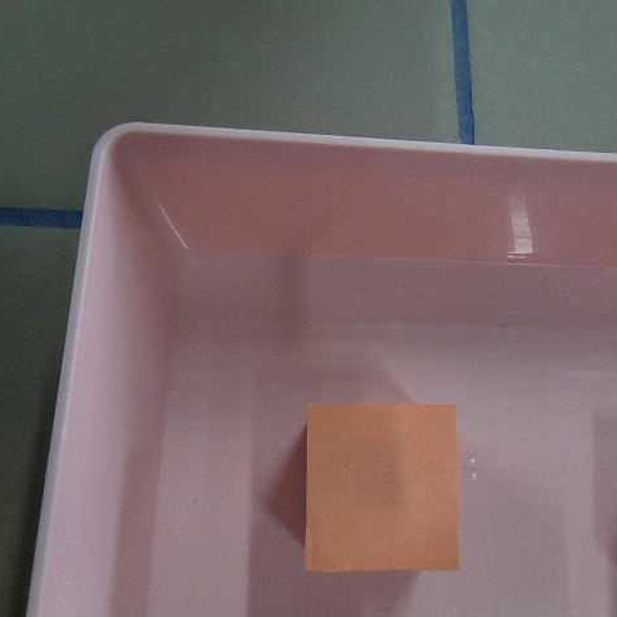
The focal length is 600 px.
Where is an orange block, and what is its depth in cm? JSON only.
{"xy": [383, 462], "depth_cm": 23.8}
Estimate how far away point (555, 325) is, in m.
0.327
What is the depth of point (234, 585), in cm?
27.5
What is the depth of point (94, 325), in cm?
21.3
